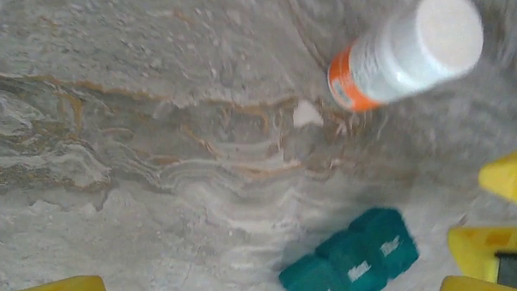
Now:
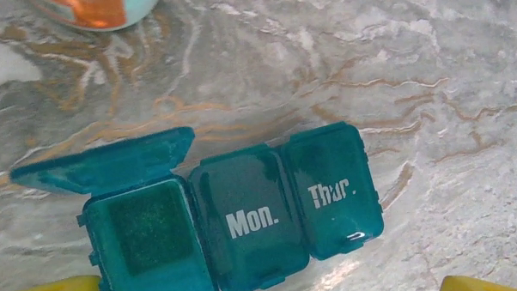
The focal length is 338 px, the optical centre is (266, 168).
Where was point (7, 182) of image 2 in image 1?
[300, 166]
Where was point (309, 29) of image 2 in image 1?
[435, 131]
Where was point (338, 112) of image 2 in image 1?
[439, 176]
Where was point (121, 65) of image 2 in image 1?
[353, 127]
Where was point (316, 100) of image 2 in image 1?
[430, 167]
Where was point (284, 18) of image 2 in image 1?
[425, 122]
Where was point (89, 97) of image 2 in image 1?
[338, 138]
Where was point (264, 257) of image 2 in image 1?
[404, 232]
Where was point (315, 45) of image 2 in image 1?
[436, 139]
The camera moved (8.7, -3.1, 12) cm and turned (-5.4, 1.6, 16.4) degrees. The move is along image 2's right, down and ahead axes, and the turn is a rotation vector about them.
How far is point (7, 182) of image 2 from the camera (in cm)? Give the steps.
In image 1: (300, 166)
Lens distortion: small
Corrected for the turn = (300, 166) rotated by (5.4, -1.6, -16.4) degrees = (284, 126)
Shift in x = 284 - 7 = 277 px
Pixels from centre = 284 - 266 = 18 px
Depth = (focal length * move right - pixels from centre * move ahead) / shift = (338 * 8.7 - 18 * 12) / 277 = (2940.6 - 216) / 277 = 2724.6 / 277 = 9.8 cm
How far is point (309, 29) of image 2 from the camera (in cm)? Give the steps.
In image 1: (435, 131)
Lens distortion: small
Corrected for the turn = (435, 131) rotated by (5.4, -1.6, -16.4) degrees = (405, 54)
Shift in x = 405 - 309 = 96 px
Pixels from centre = 405 - 266 = 139 px
Depth = (focal length * move right - pixels from centre * move ahead) / shift = (338 * 8.7 - 139 * 12) / 96 = (2940.6 - 1668) / 96 = 1272.6 / 96 = 13.3 cm
